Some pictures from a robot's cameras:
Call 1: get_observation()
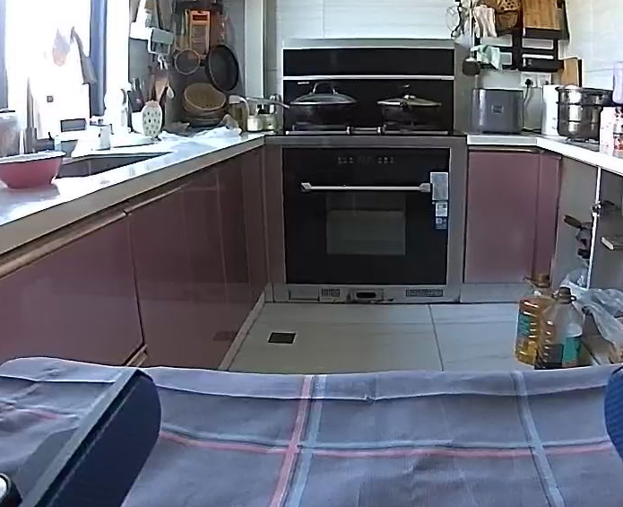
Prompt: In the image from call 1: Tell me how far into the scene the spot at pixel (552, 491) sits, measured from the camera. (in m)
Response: 0.30 metres.

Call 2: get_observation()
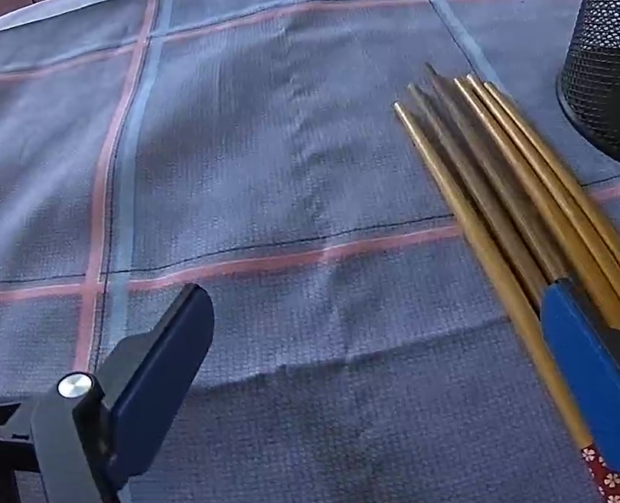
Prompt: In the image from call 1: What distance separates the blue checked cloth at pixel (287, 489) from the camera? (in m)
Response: 0.32 metres from the camera.

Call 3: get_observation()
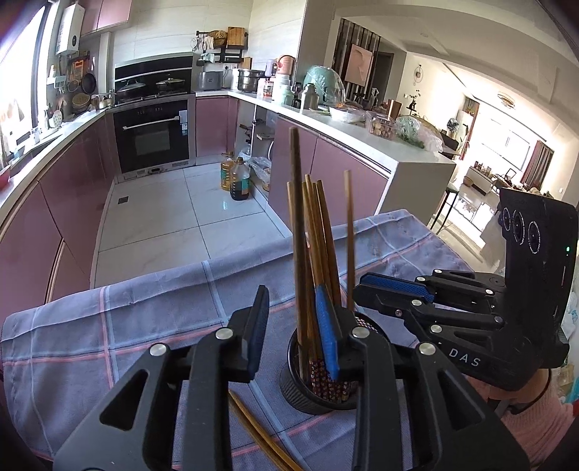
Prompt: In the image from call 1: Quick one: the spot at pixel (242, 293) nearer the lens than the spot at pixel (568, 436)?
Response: no

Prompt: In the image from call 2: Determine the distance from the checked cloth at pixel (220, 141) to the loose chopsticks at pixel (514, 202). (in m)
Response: 0.11 metres or so.

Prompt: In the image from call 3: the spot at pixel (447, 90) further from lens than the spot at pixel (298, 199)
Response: yes

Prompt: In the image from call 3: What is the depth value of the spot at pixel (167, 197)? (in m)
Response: Approximately 1.67 metres.

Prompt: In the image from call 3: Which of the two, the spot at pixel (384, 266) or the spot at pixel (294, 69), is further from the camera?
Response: The spot at pixel (294, 69) is the more distant one.

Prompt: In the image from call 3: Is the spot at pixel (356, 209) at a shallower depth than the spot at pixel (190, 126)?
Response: yes

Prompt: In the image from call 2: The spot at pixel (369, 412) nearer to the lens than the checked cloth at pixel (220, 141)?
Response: yes

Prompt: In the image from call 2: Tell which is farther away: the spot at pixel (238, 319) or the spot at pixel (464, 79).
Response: Looks like the spot at pixel (464, 79).

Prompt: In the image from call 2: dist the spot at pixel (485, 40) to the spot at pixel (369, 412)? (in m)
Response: approx 0.18 metres

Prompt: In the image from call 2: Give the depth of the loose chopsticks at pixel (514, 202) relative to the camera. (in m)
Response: Somewhere near 0.15 metres.

